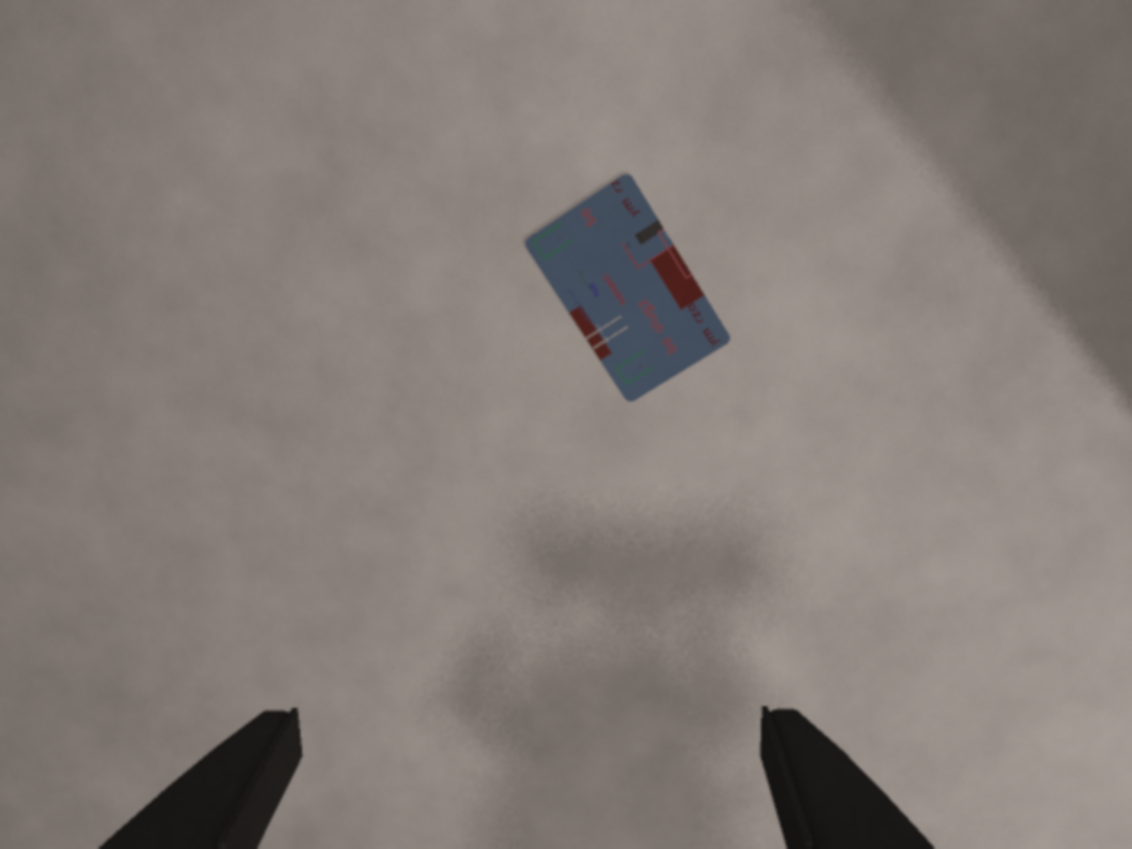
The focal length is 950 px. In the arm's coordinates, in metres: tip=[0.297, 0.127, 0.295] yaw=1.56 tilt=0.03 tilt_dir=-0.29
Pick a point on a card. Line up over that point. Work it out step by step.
Card: pixel (627, 289)
Where the gripper would land: (576, 332)
Gap right in the picture ≈ 0.023 m
Gap up in the picture ≈ 0.019 m
Picture right, in the arm's axes = (cos(yaw), sin(yaw)) = (cos(1.56), sin(1.56)) = (0.011, 1.000)
Picture up, in the arm's axes = (-sin(yaw), cos(yaw)) = (-1.000, 0.011)
Move = gap right * picture right + gap up * picture up = 0.023 * (0.011, 1.000) + 0.019 * (-1.000, 0.011) = (-0.019, 0.023) m
New position = tip + move = (0.297, 0.127) + (-0.019, 0.023) = (0.278, 0.150) m
Distance to move = sqrt((-0.019)^2 + 0.023^2) = 0.030 m
Already lined up (within 0.02 m)? 0.030 >= 0.02, so no
